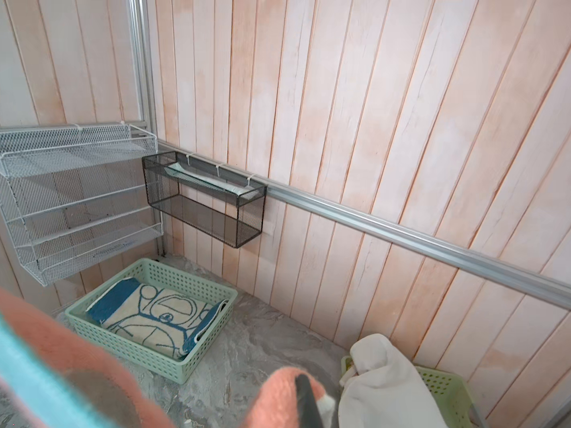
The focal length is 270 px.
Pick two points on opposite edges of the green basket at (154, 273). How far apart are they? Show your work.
Real size ~ 26.9 cm
Opposite edges: (127, 359), (169, 266)
Size in pixels = sqrt((169 - 127)**2 + (359 - 266)**2) = 102 px
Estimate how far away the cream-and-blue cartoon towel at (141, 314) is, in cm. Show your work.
Real size ~ 30.9 cm
Opposite edges: (92, 303), (205, 330)
Size in pixels = sqrt((205 - 92)**2 + (330 - 303)**2) = 116 px
Depth = focal length * real size / size in pixels = 270 * 30.9 / 116 = 71.9 cm
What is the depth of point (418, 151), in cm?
53.5
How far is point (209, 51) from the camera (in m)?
0.684
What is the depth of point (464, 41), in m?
0.449
